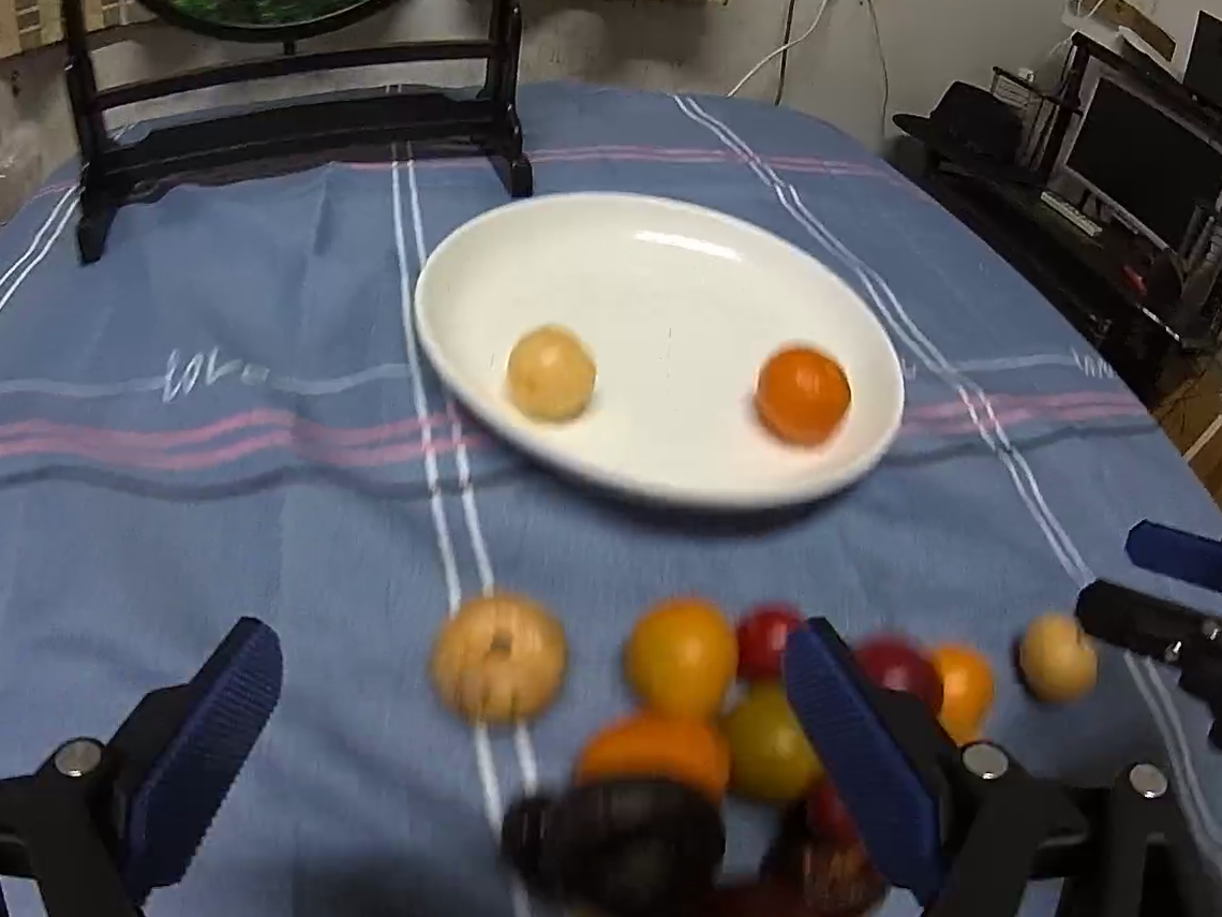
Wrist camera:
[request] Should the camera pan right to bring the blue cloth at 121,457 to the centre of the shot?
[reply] no
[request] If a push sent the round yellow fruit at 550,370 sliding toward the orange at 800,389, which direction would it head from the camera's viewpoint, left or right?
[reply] right
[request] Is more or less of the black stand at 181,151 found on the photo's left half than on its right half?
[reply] more
